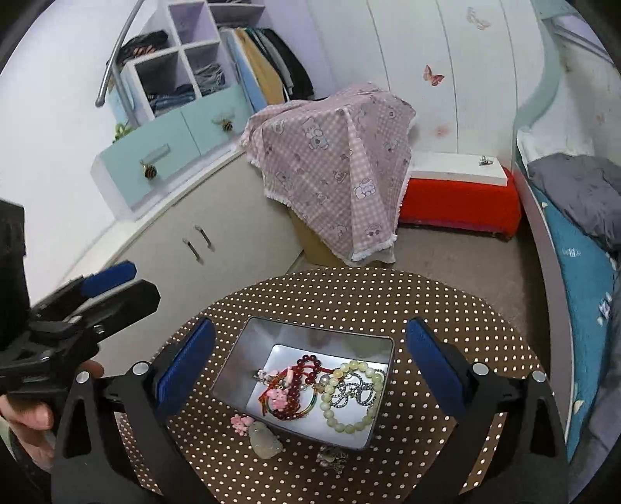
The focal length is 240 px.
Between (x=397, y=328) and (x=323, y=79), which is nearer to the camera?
(x=397, y=328)

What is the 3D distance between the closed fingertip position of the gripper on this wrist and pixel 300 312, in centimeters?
17.8

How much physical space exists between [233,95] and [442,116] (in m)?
1.143

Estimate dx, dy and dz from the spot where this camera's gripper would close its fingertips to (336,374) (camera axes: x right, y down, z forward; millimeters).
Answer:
(25, 82, 83)

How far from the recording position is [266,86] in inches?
37.55

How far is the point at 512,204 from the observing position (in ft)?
2.906

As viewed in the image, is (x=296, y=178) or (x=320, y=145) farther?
(x=296, y=178)

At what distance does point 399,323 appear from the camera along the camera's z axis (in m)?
0.247

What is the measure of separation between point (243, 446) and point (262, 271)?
0.980 metres

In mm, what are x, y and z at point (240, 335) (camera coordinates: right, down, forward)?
(-67, 80, 218)

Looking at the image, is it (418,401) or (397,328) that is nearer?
(418,401)

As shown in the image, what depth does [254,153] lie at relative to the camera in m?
0.947

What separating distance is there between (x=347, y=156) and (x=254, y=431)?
830 mm

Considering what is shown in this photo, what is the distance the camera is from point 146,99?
593mm

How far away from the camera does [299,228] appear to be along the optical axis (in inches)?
49.36

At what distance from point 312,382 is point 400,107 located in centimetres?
125.7

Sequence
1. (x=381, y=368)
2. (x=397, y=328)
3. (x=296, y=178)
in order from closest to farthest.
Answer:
(x=381, y=368) → (x=397, y=328) → (x=296, y=178)

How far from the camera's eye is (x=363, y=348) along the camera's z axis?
0.653ft

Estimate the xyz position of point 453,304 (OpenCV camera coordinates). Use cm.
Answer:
(16.5, 5.9, 23.7)

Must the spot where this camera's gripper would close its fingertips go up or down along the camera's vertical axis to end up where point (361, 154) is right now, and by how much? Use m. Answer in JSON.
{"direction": "up", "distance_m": 0.372}

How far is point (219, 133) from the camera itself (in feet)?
2.957

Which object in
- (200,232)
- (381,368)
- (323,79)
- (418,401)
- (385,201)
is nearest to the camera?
(418,401)

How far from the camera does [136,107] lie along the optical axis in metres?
0.595

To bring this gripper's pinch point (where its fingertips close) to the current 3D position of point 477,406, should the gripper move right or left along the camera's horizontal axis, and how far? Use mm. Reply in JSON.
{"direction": "right", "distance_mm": 48}

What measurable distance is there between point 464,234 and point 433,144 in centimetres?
58.0

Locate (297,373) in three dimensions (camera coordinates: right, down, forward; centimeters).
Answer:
(-1.3, 12.7, 23.1)

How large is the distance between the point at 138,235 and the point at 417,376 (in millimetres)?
790
